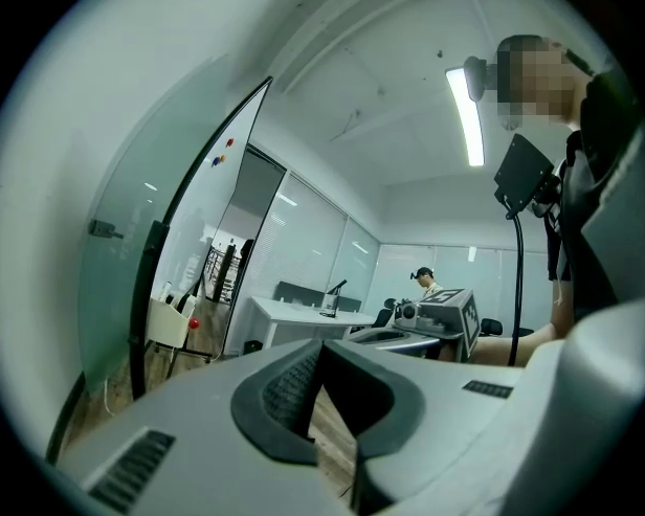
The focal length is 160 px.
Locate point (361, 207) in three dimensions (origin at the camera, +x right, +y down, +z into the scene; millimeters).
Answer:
(707, -909, 2734)

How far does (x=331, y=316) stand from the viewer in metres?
1.850

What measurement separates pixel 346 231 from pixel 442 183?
2295mm

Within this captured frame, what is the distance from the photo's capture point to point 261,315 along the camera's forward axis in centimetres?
165.0

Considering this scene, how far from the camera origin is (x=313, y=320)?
4.842ft

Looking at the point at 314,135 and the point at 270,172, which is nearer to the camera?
the point at 314,135

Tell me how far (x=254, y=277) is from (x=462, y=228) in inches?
131.20

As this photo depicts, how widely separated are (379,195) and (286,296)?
8.933 ft

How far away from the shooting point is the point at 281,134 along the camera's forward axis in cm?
164.0

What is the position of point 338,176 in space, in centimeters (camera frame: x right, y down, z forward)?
(25.5, -128.6, 231.7)

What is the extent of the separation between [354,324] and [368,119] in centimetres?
276.0

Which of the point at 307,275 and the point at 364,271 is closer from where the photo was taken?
the point at 307,275

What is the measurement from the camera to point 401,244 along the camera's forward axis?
298.5cm

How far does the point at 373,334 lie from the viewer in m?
0.181

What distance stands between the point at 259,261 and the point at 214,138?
1.490m

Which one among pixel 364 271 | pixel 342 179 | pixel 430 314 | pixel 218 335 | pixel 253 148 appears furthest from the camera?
pixel 364 271

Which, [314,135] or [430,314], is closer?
[430,314]

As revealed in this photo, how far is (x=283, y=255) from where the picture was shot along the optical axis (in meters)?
1.850

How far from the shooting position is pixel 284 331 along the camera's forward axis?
1862 mm

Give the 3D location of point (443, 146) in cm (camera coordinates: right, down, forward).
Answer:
(186.2, -174.0, 178.7)

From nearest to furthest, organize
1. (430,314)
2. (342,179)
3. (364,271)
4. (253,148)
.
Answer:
1. (430,314)
2. (253,148)
3. (342,179)
4. (364,271)

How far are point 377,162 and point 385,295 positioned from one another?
2.576m

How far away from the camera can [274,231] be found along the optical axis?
69.08 inches
